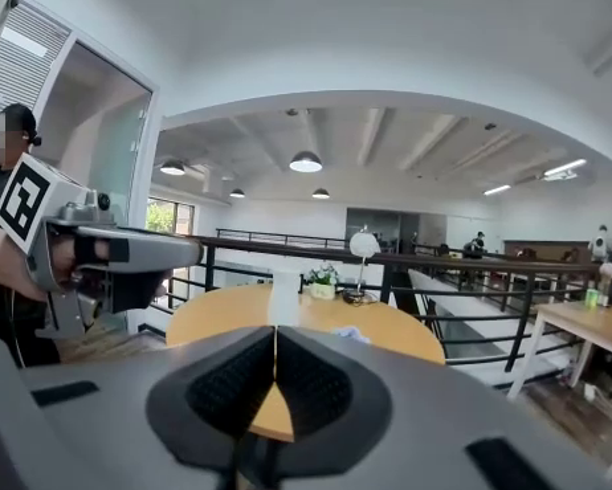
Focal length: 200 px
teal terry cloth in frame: no
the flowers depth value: 98.0 cm
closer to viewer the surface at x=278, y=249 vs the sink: can't see any sink
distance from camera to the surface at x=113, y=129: 108.0 cm
